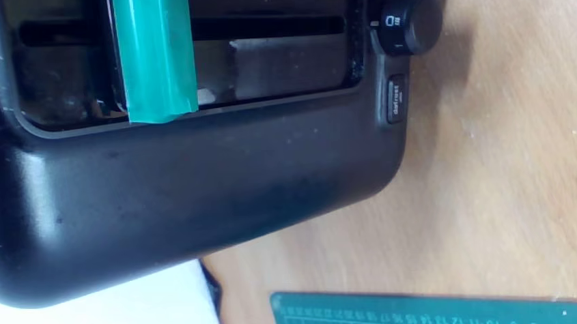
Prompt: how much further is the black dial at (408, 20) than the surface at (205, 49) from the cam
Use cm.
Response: 5.1cm farther.

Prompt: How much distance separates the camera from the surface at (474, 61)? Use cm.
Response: Maybe 31.8cm.

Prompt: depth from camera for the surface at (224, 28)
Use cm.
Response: 22.5cm, roughly.

